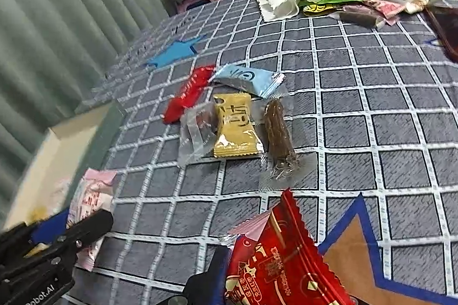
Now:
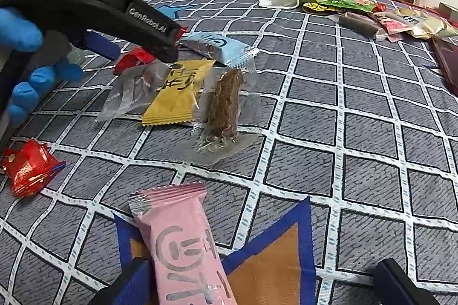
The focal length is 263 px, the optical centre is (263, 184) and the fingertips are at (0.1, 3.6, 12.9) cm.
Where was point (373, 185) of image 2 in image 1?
[405, 171]
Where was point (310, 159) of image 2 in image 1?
[355, 162]
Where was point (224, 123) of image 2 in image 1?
[285, 151]
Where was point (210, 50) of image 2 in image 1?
[243, 84]
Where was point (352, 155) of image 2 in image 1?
[385, 150]
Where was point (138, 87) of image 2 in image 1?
[204, 129]
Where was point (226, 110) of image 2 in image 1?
[283, 141]
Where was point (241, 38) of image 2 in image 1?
[264, 65]
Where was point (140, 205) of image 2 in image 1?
[246, 229]
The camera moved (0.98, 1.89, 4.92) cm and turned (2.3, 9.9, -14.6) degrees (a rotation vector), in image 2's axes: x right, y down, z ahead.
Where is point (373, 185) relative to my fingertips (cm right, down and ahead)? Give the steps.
Match in image 1: (405, 171)
Lens distortion: too large to triangulate
Depth by eye ~ 13.7 cm
Right of the camera ~ 6.1 cm
Down from the camera ~ 0.1 cm
Offset = (right, down, depth) - fingertips = (6.1, 0.1, 13.7) - (0.1, 3.6, 12.9) = (6.0, -3.5, 0.8) cm
Would the fingertips close on that exact spot? no
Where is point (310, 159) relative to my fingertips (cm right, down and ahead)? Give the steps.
Match in image 1: (355, 162)
Lens distortion: small
With the camera's turn undone = (355, 162) rotated by (-2.3, -9.9, 14.6) degrees = (308, 190)
Disparity in y = 190 - 159 = 31 px
Pixels from centre = 190 - 184 = 6 px
Depth = (focal length * move down - pixels from centre * move ahead) / disparity = (263 * 1.89 - 6 * 4.92) / 31 = (497.07 - 29.52) / 31 = 467.55 / 31 = 15.1 cm
Right of the camera = (x - centre x) * depth / focal length = (310 - 263) * 15.1 / 263 = 2.7 cm
Down from the camera = (y - centre y) * depth / focal length = (159 - 184) * 15.1 / 263 = -1.4 cm
Offset = (right, down, depth) - fingertips = (2.7, -1.4, 15.1) - (0.1, 3.6, 12.9) = (2.6, -5.0, 2.2) cm
Would the fingertips close on that exact spot? no
